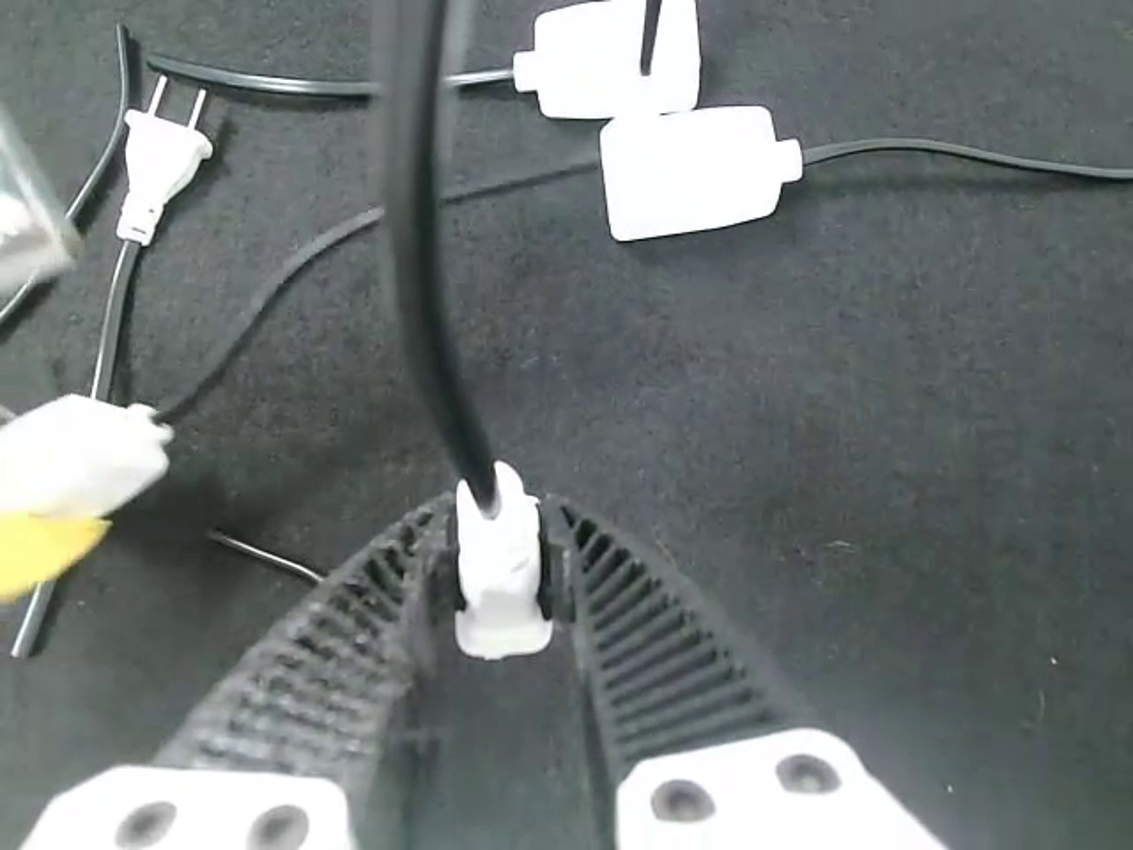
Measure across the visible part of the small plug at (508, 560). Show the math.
Real span ≈ 1.2 cm
Edges: (459, 560), (540, 560)
Span in the image = 540 − 459 = 81 px
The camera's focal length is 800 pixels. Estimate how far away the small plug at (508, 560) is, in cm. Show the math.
Distance from the camera = focal length × real span / span in the image = 800 × 1.2 / 81 = 11.9 cm
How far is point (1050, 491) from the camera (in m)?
0.208
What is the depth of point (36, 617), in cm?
21.8
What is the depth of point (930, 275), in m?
0.227
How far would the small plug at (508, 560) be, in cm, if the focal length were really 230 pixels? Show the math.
Distance from the camera = focal length × real span / span in the image = 230 × 1.2 / 81 = 3.4 cm
